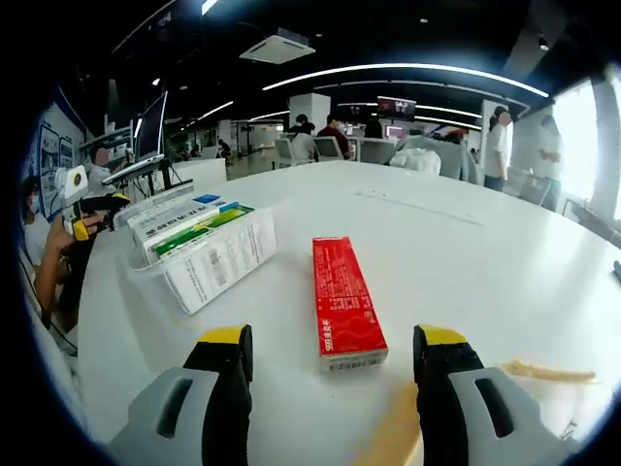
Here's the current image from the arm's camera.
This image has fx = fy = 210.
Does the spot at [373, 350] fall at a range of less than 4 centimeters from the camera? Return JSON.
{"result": false}

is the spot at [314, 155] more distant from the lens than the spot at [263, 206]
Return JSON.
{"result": true}

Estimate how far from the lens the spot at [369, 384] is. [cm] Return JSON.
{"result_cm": 10.4}

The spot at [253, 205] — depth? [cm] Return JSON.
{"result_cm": 40.2}

